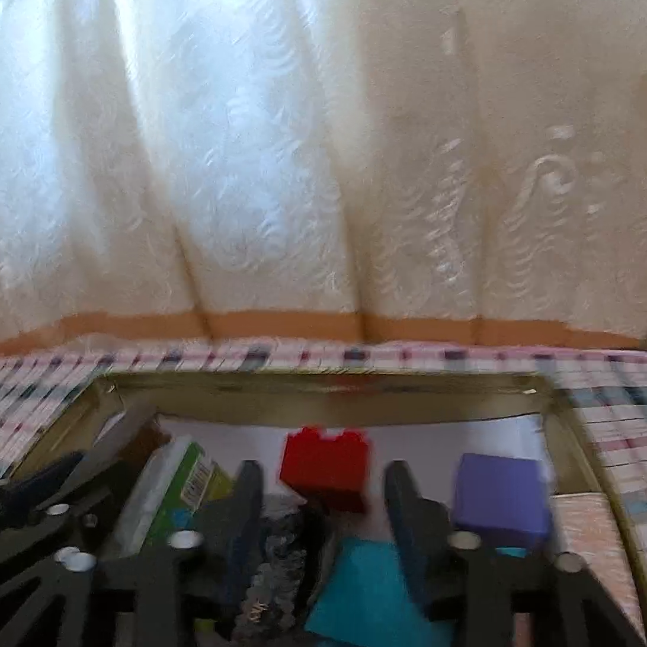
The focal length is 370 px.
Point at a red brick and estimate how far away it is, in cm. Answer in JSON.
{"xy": [326, 466], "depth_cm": 11.4}
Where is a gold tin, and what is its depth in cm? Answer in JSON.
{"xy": [317, 383], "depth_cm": 20.6}
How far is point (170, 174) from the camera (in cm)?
24.7
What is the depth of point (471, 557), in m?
0.07
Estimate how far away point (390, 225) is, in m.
0.26
